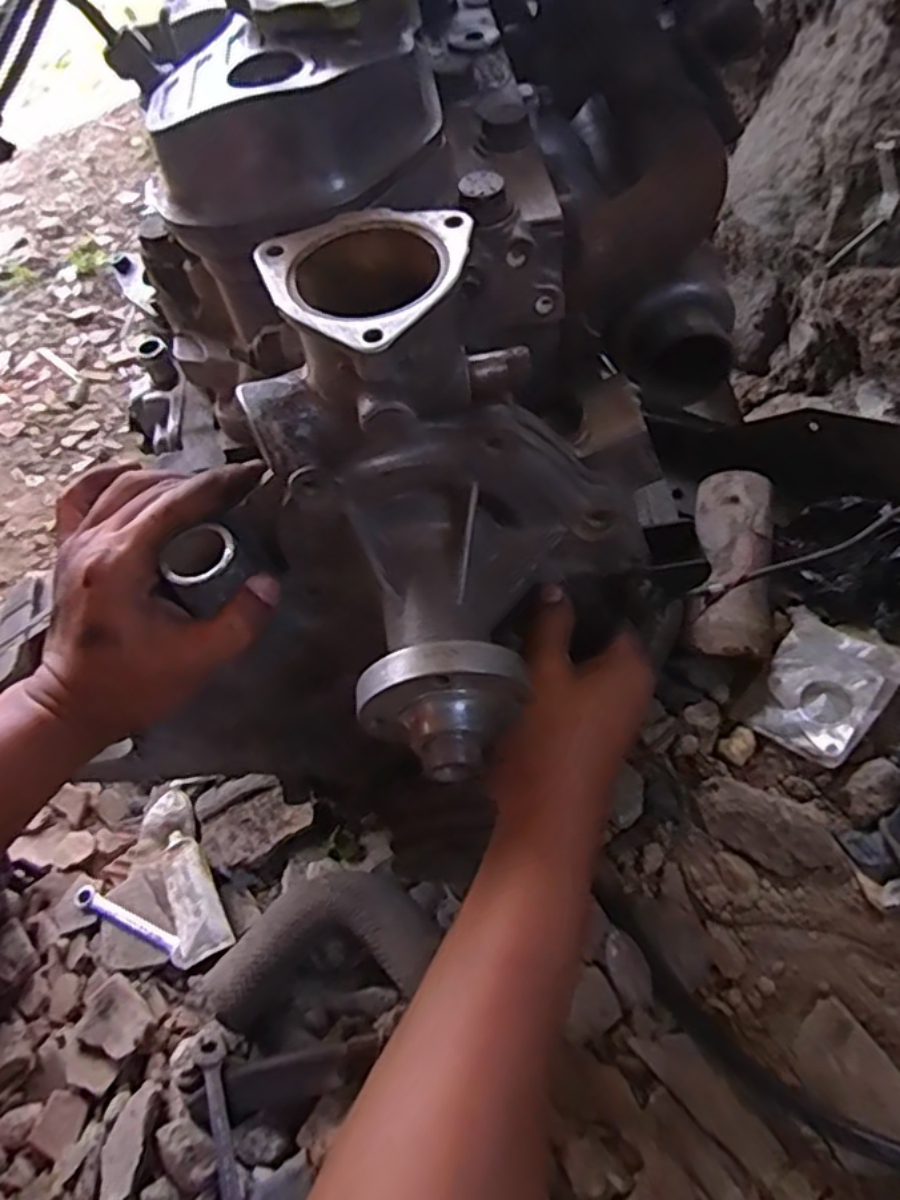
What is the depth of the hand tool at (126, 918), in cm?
69.4
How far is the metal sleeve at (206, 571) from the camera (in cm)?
32.5
